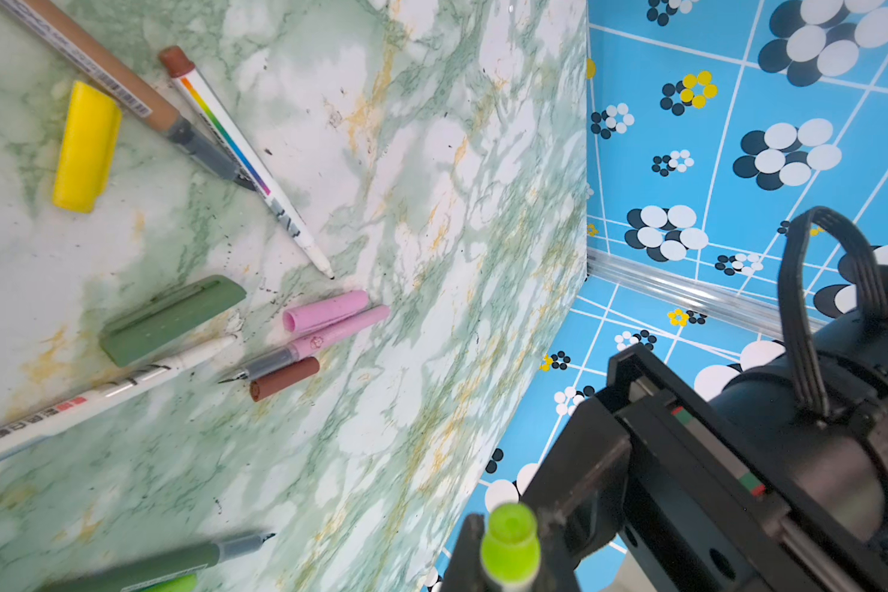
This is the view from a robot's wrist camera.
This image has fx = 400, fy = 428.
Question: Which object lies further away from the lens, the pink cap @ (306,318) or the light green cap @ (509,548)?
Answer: The pink cap is further away.

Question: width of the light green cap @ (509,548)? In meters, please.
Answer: The light green cap @ (509,548): about 0.010 m.

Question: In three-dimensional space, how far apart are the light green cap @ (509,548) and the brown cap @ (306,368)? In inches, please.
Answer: 9.0 in

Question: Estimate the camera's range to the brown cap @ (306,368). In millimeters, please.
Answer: Somewhere near 260 mm.

